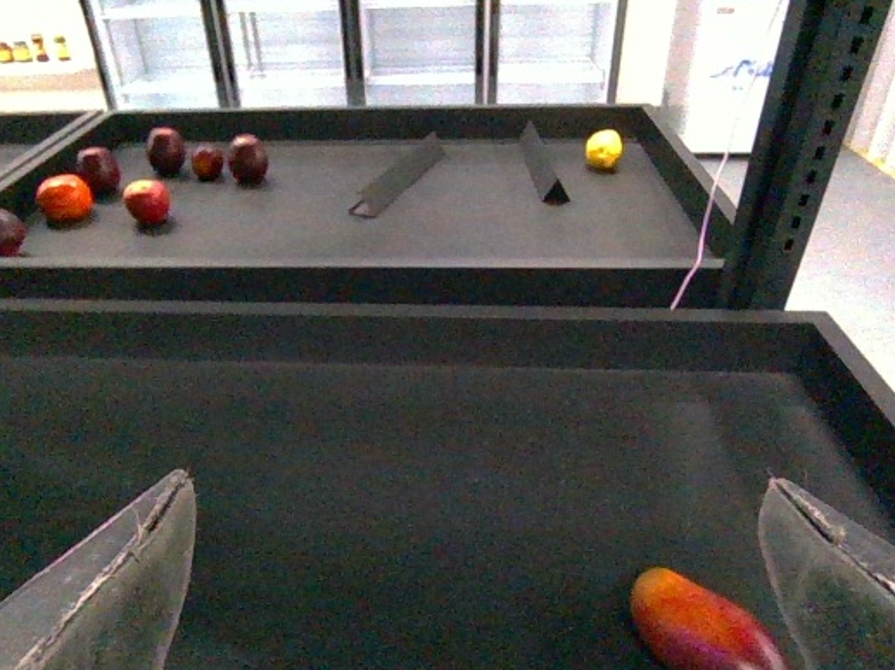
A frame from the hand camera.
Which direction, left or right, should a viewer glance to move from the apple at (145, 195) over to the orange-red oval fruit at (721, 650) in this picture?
Right.
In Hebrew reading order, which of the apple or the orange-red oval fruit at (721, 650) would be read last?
The apple.
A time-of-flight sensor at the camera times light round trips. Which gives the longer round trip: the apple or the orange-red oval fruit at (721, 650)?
The apple.
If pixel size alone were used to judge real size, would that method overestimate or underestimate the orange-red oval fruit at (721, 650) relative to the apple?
Overestimate.
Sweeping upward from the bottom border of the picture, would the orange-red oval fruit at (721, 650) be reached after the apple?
No.
